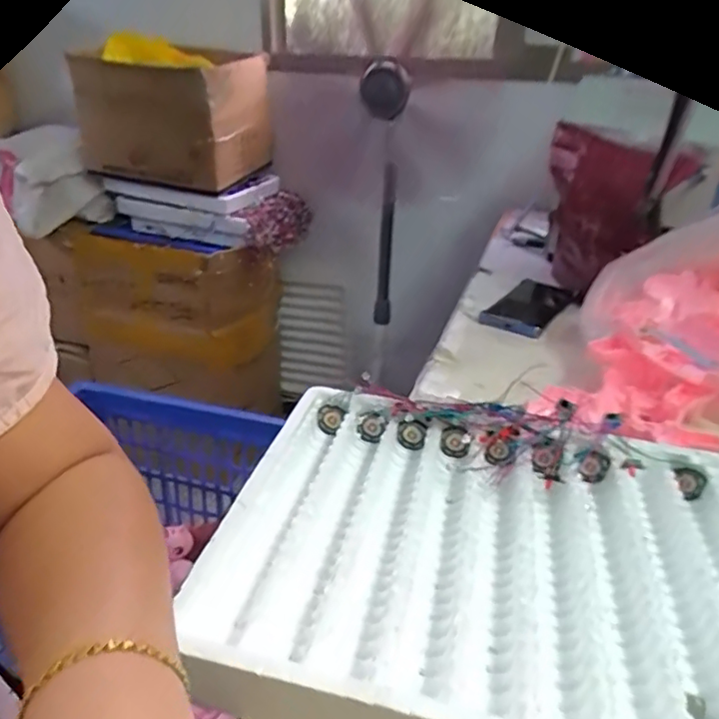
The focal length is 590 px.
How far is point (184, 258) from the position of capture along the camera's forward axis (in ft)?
4.289

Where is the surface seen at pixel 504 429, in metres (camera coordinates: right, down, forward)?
(0.108, 0.052, 0.436)

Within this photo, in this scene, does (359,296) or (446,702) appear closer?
(446,702)

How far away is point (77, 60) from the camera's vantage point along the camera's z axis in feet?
4.016

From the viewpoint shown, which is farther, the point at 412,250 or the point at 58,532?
the point at 412,250

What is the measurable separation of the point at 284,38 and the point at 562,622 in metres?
1.457

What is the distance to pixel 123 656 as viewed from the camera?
0.581 ft

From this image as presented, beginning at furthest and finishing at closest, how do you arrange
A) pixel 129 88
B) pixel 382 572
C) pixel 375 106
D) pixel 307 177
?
pixel 307 177, pixel 129 88, pixel 375 106, pixel 382 572

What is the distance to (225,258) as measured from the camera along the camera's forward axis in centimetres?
130.7

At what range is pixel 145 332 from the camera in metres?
1.381

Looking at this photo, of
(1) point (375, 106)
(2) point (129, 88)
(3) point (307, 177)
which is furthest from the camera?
(3) point (307, 177)

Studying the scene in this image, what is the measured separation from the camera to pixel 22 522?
0.259 meters

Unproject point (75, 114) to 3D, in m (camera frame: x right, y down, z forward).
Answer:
(-0.612, -0.528, 1.267)

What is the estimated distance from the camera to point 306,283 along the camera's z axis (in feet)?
5.394

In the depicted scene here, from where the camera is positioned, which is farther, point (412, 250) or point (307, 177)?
point (307, 177)

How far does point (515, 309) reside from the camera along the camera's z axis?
3.265 ft

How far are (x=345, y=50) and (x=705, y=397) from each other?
1066mm

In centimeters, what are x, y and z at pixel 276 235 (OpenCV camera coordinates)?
(-19.7, -29.3, 138.8)

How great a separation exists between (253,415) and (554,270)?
22.76 inches

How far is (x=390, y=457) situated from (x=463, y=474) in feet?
0.189

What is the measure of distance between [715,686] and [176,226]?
52.87 inches

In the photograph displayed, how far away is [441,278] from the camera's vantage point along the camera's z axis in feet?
4.094

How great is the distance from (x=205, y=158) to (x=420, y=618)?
117.0 cm
